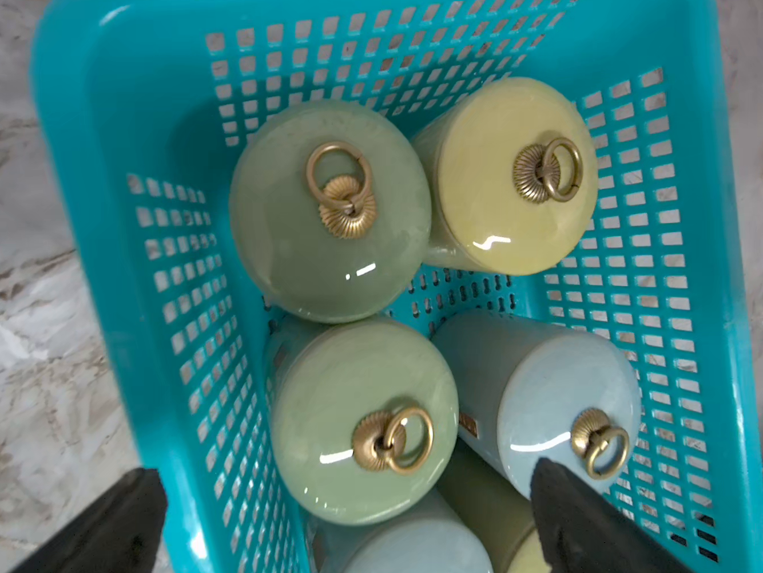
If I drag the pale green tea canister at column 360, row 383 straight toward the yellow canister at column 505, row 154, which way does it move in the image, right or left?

right

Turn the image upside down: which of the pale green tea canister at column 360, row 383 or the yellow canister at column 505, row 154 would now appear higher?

the pale green tea canister

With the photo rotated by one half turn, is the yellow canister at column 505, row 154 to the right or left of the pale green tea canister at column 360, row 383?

left

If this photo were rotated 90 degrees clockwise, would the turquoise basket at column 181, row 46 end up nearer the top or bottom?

top

